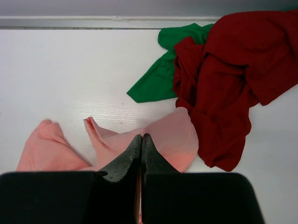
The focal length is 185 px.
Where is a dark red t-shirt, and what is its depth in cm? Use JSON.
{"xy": [228, 79], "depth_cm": 37.2}
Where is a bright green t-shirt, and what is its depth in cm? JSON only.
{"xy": [158, 79], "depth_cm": 44.8}
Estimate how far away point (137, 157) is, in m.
0.095
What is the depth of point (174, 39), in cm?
42.5
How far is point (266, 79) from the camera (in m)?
0.387
